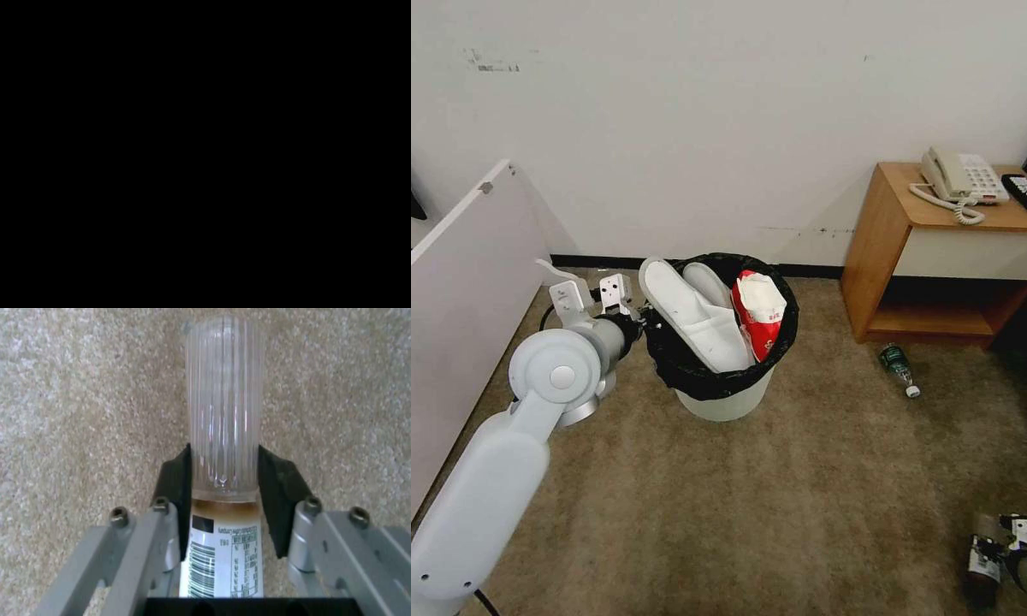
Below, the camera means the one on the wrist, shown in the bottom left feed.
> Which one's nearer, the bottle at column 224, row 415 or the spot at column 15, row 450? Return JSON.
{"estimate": "bottle at column 224, row 415"}
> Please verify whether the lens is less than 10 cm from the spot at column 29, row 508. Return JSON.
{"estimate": false}
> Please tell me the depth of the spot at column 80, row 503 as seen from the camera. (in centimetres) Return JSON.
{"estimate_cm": 15.5}
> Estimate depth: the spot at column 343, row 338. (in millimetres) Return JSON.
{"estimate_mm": 166}
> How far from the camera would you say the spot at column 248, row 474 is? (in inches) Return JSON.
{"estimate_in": 4.7}
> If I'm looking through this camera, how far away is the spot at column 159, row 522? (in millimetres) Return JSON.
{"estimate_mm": 75}
